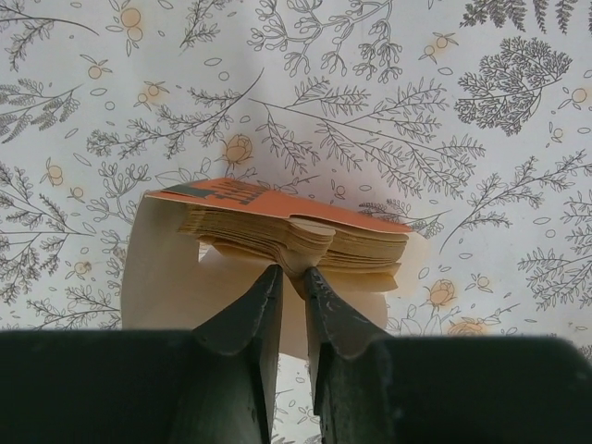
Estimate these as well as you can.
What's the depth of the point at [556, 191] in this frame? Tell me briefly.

That's 0.24 m.

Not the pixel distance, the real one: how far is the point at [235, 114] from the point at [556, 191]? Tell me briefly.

Approximately 0.22 m.

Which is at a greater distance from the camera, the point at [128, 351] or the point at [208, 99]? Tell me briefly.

The point at [208, 99] is the farther one.

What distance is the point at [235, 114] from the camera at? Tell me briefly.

0.24 m, roughly.

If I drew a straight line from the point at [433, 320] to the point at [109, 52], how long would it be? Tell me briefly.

roughly 0.29 m

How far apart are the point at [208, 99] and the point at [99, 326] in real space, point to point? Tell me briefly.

Looks like 0.18 m.

